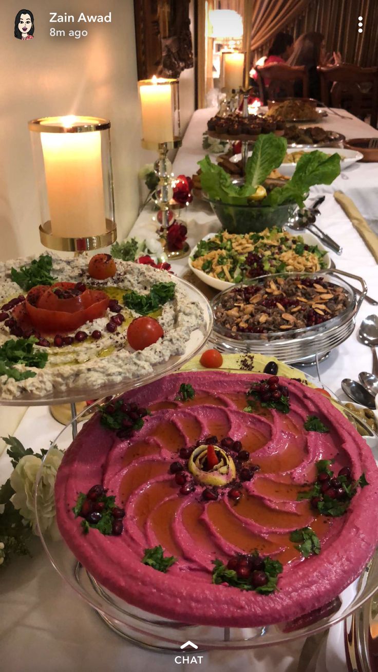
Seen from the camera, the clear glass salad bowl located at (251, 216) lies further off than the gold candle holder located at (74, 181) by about 69.2 centimeters.
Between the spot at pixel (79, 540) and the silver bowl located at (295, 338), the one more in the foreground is the spot at pixel (79, 540).
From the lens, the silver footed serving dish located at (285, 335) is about 129.3 centimeters away.
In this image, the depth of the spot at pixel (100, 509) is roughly 88.0 centimeters.
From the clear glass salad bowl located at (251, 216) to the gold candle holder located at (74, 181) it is 77.5 centimeters.
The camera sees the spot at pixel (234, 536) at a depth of 85.9 centimeters.
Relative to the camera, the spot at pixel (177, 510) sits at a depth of 88.4 centimeters.
